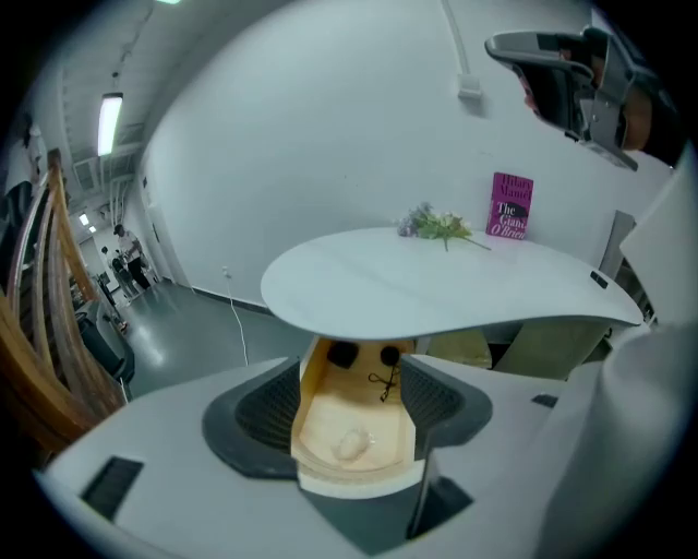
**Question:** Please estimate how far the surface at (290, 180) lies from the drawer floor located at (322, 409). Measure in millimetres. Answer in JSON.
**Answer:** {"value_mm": 908}

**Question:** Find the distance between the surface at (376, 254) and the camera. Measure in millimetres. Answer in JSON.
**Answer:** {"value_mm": 421}

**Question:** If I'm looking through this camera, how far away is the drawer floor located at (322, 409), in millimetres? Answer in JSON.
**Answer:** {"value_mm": 296}

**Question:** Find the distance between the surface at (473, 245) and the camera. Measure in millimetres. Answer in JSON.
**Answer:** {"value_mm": 437}

